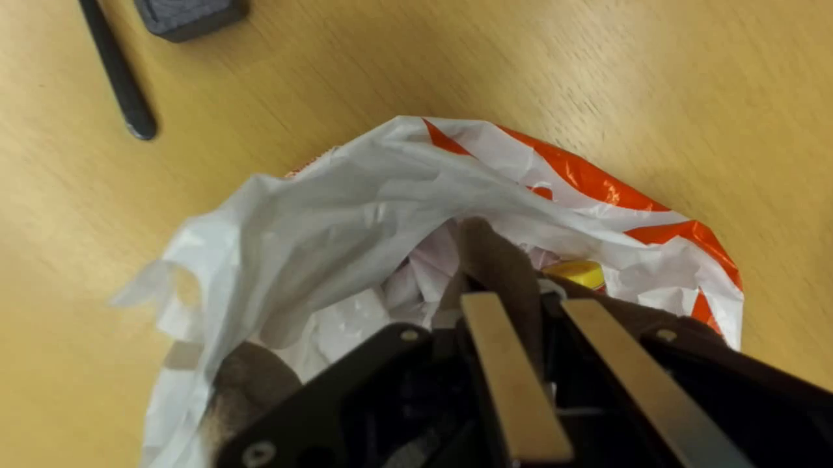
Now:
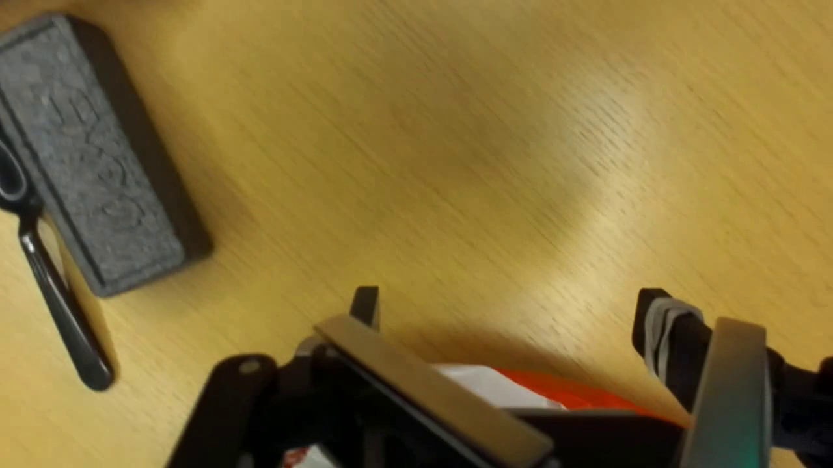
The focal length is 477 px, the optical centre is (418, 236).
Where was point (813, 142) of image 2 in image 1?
out of view
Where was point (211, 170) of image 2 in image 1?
out of view
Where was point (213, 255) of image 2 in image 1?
[249, 18]
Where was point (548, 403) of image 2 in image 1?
[529, 153]
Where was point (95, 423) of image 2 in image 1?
[138, 169]
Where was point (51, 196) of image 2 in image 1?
out of view
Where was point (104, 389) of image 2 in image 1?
[149, 139]
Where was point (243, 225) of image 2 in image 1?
out of view
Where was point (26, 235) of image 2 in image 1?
out of view
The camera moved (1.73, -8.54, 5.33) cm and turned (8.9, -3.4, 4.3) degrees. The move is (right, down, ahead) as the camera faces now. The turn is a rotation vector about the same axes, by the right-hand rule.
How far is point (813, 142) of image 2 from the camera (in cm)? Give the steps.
In image 1: out of view, so can't triangulate
Depth ~ 22.7 cm
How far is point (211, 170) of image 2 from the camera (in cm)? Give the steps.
In image 1: out of view, so can't triangulate
Depth ~ 24.5 cm
